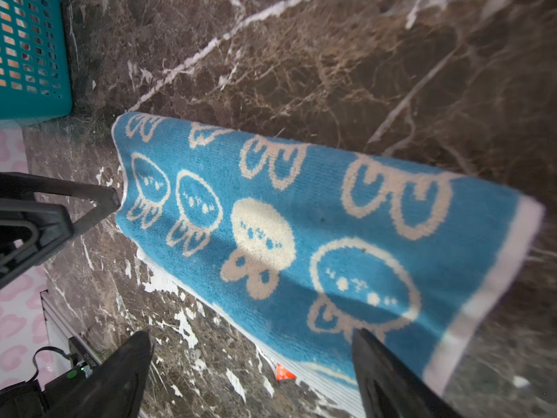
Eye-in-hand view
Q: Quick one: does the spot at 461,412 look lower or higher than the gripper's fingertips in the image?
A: lower
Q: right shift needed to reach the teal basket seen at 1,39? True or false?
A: false
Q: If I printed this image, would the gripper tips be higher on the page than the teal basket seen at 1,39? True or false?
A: false
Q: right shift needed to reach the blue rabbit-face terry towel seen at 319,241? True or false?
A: true
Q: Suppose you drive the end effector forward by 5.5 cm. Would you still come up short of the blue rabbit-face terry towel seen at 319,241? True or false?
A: false
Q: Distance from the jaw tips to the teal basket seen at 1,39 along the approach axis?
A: 24 cm
